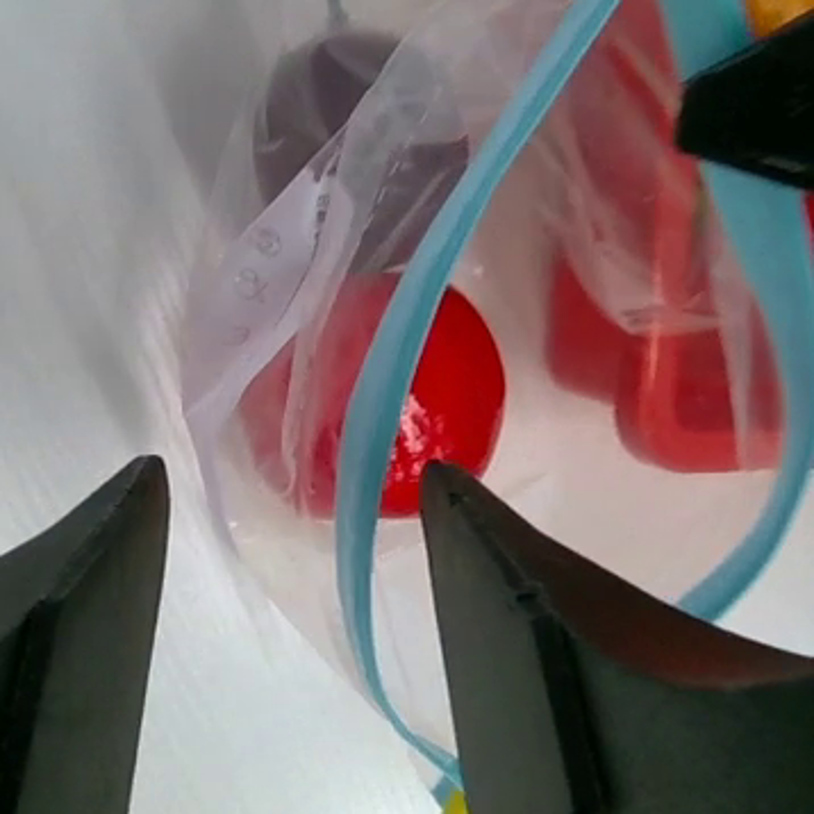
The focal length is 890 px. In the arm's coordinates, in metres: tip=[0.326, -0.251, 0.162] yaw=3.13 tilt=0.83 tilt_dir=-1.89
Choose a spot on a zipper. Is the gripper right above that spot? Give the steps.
Zipper: pixel (769, 273)
Spot straight below the gripper: (159, 390)
Offset right in the image ≈ 0.083 m
Offset up in the image ≈ 0.037 m
Image right, in the arm's axes = (cos(yaw), sin(yaw)) = (cos(3.13), sin(3.13)) = (-1.000, 0.012)
Image up, in the arm's axes = (-sin(yaw), cos(yaw)) = (-0.012, -1.000)
Move = offset right · image right + offset up · image up = 0.083 · (-1.000, 0.012) + 0.037 · (-0.012, -1.000) = (-0.083, -0.036) m
New position = tip + move = (0.326, -0.251) + (-0.083, -0.036) = (0.243, -0.287) m
Length of the move = √((-0.083)² + (-0.036)²) = 0.090 m
Lined up (within 0.02 m)? 0.090 ≥ 0.02, so no
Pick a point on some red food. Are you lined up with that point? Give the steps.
Red food: pixel (435, 387)
Spot straight below the gripper: (159, 390)
Offset right in the image ≈ 0.062 m
Offset up in the image ≈ 0.008 m
Image right, in the arm's axes = (cos(yaw), sin(yaw)) = (cos(3.13), sin(3.13)) = (-1.000, 0.012)
Image up, in the arm's axes = (-sin(yaw), cos(yaw)) = (-0.012, -1.000)
Move = offset right · image right + offset up · image up = 0.062 · (-1.000, 0.012) + 0.008 · (-0.012, -1.000) = (-0.062, -0.007) m
New position = tip + move = (0.326, -0.251) + (-0.062, -0.007) = (0.264, -0.258) m
Length of the move = √((-0.062)² + (-0.007)²) = 0.062 m
Lined up (within 0.02 m)? 0.062 ≥ 0.02, so no
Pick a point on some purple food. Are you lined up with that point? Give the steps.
Purple food: pixel (321, 92)
Spot straight below the gripper: (159, 390)
Offset right in the image ≈ 0.054 m
Offset up in the image ≈ 0.101 m
Image right, in the arm's axes = (cos(yaw), sin(yaw)) = (cos(3.13), sin(3.13)) = (-1.000, 0.012)
Image up, in the arm's axes = (-sin(yaw), cos(yaw)) = (-0.012, -1.000)
Move = offset right · image right + offset up · image up = 0.054 · (-1.000, 0.012) + 0.101 · (-0.012, -1.000) = (-0.055, -0.100) m
New position = tip + move = (0.326, -0.251) + (-0.055, -0.100) = (0.271, -0.351) m
Length of the move = √((-0.055)² + (-0.100)²) = 0.114 m
Lined up (within 0.02 m)? 0.114 ≥ 0.02, so no
